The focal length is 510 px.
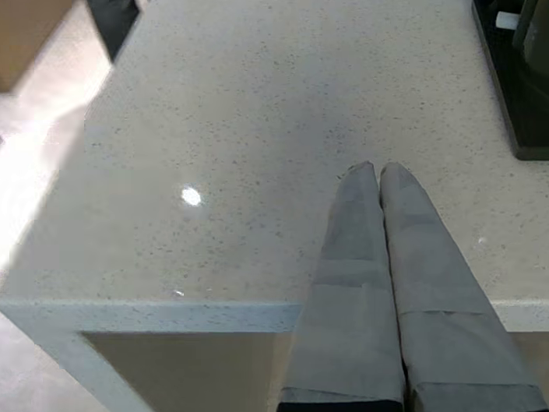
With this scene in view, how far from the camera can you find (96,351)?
0.393 m

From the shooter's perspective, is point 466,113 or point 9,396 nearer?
point 466,113

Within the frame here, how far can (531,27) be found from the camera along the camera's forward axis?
381mm

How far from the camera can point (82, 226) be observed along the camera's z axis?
38.0 cm

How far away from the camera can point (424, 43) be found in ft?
1.591

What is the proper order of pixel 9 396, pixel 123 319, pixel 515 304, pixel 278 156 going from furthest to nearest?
1. pixel 9 396
2. pixel 278 156
3. pixel 123 319
4. pixel 515 304

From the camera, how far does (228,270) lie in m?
0.338

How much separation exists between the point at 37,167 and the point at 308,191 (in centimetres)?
164.5

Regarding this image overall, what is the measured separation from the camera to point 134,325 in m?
0.350

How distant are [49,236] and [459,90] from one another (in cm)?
34.8

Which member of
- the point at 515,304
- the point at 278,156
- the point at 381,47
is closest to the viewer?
the point at 515,304

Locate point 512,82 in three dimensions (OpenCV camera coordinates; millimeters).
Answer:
(203, -105, 411)

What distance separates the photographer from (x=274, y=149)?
1.342 ft

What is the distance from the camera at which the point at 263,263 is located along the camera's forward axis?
33.8 cm

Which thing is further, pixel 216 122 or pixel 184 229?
pixel 216 122

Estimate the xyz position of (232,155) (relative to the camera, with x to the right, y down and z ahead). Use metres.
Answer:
(-0.033, -0.041, 0.409)

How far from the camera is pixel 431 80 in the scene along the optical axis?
0.445m

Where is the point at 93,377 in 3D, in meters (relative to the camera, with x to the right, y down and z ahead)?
(-0.148, 0.141, 0.433)

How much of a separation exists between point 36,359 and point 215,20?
108.9cm

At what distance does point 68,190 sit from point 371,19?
33.8cm

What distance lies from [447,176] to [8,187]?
1.700 metres

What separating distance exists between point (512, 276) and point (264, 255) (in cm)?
16.2

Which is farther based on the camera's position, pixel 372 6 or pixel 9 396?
pixel 9 396
